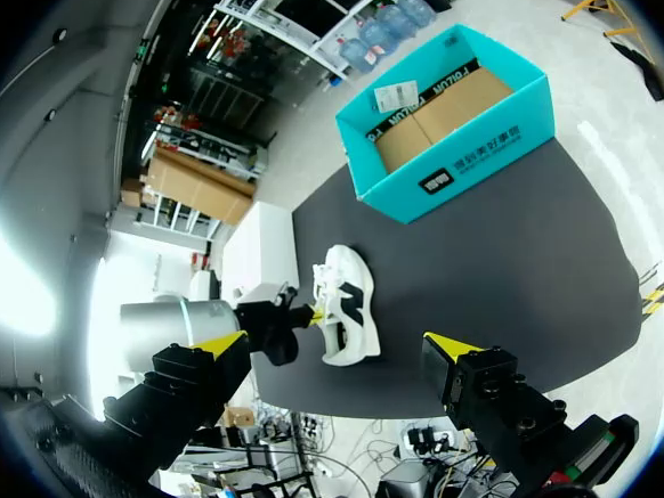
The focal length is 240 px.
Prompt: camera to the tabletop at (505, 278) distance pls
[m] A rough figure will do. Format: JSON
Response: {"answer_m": 0.33}

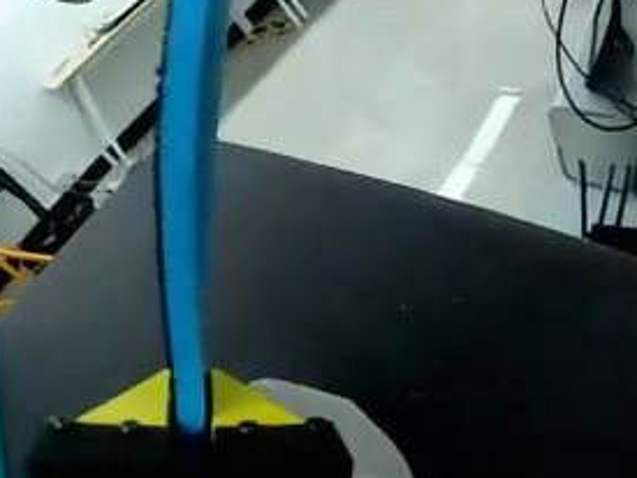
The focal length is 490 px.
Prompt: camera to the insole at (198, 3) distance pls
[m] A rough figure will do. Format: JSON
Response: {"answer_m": 0.06}

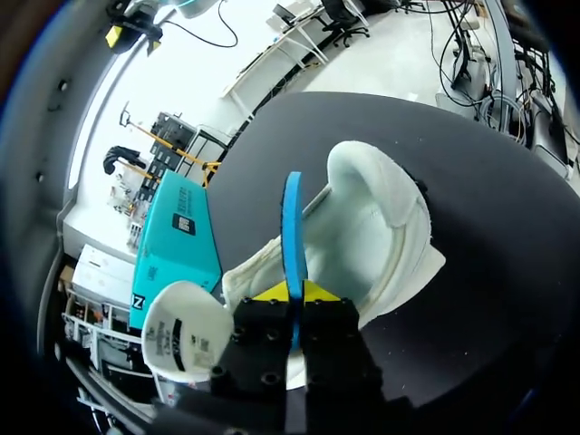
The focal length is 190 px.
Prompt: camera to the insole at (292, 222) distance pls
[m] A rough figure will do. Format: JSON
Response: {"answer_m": 0.09}

